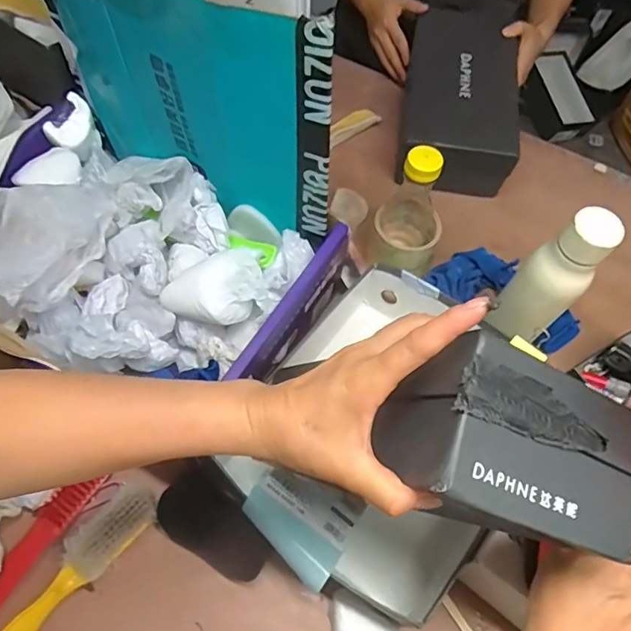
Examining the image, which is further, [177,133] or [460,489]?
[177,133]

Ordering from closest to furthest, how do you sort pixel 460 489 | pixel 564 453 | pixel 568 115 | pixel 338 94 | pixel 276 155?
pixel 460 489
pixel 564 453
pixel 276 155
pixel 338 94
pixel 568 115

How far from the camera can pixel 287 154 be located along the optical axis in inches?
22.30

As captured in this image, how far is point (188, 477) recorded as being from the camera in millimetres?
540

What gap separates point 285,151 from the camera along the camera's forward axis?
1.852ft

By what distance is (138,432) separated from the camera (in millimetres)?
311

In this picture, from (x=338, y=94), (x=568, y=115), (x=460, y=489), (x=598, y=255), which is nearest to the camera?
(x=460, y=489)

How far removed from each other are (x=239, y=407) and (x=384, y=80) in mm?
743

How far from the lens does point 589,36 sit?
1960mm

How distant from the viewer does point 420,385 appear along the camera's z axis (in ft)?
1.045

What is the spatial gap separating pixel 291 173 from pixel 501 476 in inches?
15.96

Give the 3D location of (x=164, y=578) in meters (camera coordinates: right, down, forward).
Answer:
(-0.159, 0.276, 0.544)

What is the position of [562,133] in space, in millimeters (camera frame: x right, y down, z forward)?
(818, -603, 1819)

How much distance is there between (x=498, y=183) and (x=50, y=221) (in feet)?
2.028

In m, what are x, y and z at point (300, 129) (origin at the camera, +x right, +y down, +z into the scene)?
(-0.015, -0.176, 0.513)

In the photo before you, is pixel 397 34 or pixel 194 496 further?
pixel 397 34

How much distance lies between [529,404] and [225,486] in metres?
0.348

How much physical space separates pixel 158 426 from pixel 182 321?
301 mm

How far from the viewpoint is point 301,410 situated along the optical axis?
12.48 inches

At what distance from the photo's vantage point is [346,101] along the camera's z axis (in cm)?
87.2

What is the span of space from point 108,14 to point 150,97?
0.303 ft

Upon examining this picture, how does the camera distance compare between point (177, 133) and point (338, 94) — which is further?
point (338, 94)

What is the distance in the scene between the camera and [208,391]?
335 mm
